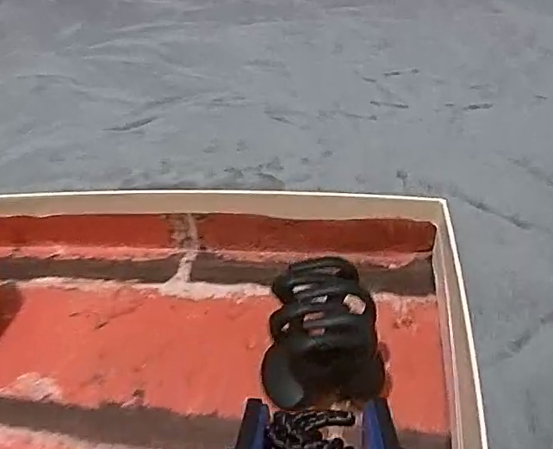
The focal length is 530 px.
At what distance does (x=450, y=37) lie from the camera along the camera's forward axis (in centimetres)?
44.2

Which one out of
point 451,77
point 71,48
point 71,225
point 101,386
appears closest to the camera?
point 101,386

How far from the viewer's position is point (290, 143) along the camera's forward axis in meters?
0.321

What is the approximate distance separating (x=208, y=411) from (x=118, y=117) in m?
0.243

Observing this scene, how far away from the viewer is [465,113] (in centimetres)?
34.2

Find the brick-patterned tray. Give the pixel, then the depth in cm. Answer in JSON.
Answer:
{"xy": [459, 339], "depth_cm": 17.9}

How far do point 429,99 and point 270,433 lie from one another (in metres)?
0.304

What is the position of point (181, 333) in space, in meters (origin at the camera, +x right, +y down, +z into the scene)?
(-0.041, 0.045, 0.221)

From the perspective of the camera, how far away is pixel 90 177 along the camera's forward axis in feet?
1.025

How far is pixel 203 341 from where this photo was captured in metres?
0.217

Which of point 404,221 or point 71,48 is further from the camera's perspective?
point 71,48

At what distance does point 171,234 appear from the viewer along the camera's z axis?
25.4cm

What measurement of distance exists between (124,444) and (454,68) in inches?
13.97

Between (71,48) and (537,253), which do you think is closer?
(537,253)

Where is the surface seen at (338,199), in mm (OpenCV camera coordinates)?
(27, -11, 233)

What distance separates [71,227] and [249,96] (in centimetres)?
16.6

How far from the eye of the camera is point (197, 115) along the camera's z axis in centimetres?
35.5

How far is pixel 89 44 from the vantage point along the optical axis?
490 millimetres
